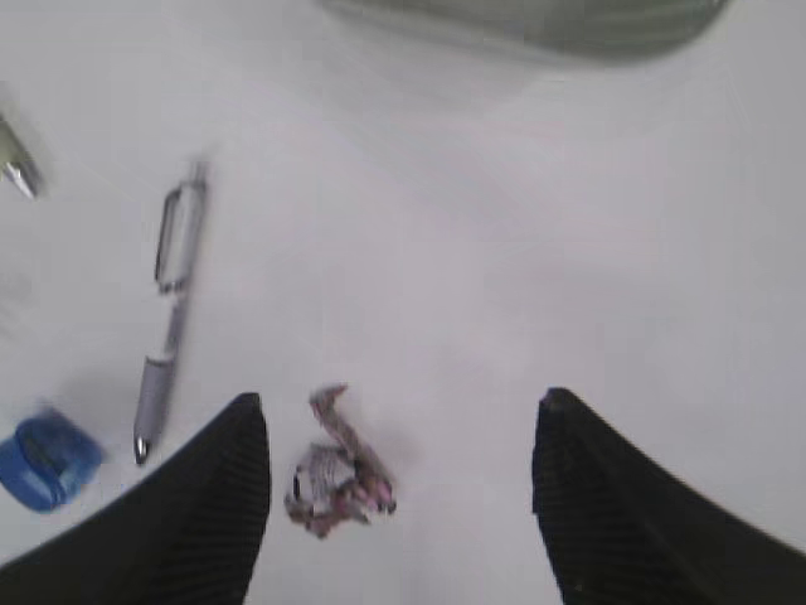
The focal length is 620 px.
**The crumpled paper at <334, 473>: still ahead of the fingertips after they advance 310 millimetres in the direction they face?**
No

**how far to strafe and how far to raise or lower to aim at the crumpled paper at <334, 473>**
28 millimetres left and 128 millimetres down

